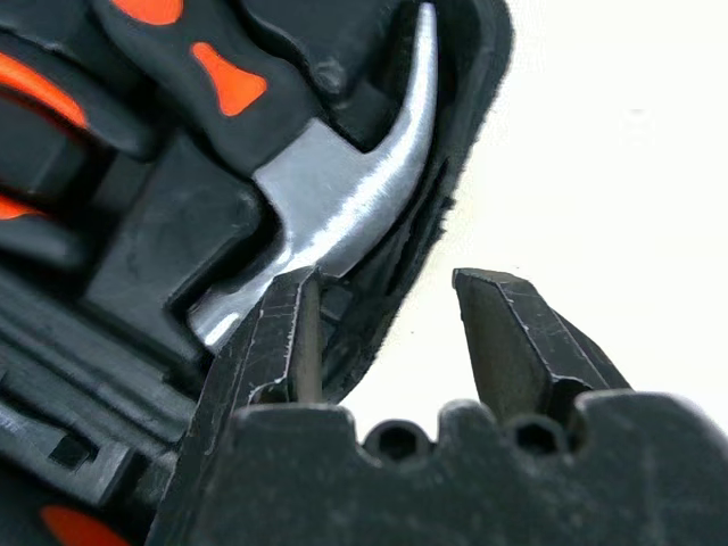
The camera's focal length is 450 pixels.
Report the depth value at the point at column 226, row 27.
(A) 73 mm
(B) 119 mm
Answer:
(B)
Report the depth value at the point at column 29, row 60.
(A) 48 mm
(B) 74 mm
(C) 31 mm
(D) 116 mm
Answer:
(D)
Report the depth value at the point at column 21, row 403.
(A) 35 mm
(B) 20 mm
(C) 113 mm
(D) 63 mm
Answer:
(C)
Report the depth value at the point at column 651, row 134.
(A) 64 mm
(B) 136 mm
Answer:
(B)
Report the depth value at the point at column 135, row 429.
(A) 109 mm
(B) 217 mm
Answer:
(A)
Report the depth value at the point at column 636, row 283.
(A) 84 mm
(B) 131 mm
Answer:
(B)
